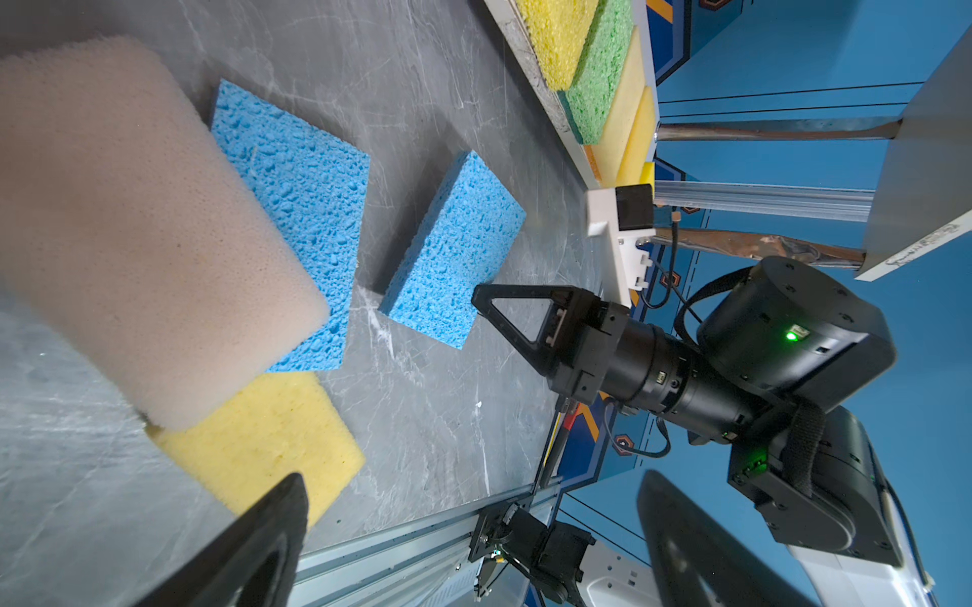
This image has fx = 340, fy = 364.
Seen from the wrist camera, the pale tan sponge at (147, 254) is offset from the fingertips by 11 cm left.
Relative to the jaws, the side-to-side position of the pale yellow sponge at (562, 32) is 6 cm right.
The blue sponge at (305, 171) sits 16 cm from the gripper's fingertips.
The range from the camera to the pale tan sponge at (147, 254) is 11 cm.
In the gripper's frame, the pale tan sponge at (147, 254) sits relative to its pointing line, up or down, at 5 cm up.
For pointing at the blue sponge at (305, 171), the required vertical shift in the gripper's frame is up.
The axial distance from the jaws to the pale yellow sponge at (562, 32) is 21 cm.
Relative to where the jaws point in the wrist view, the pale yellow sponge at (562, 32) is 13 cm up.
